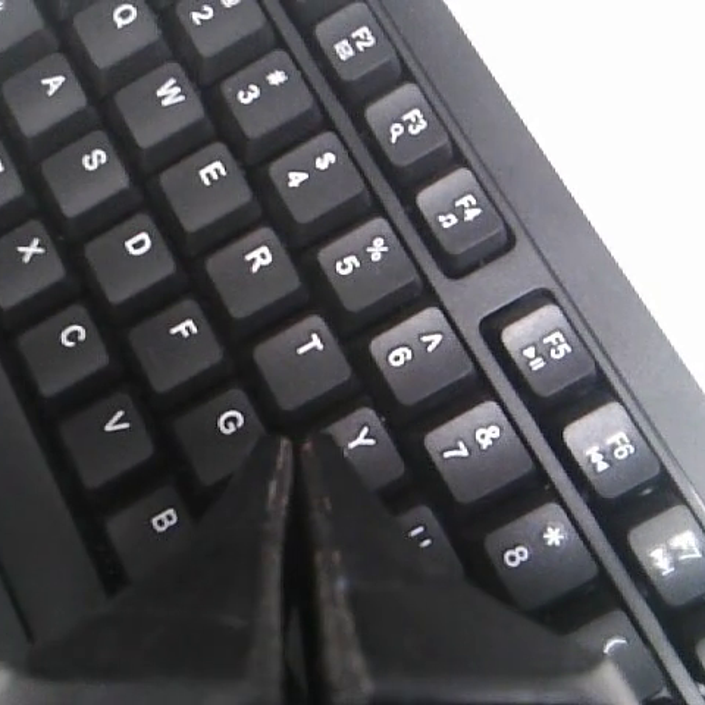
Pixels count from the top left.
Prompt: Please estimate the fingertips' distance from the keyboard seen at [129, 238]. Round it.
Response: 6 cm

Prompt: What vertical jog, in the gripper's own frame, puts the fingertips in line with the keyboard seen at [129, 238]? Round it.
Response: 4 cm up

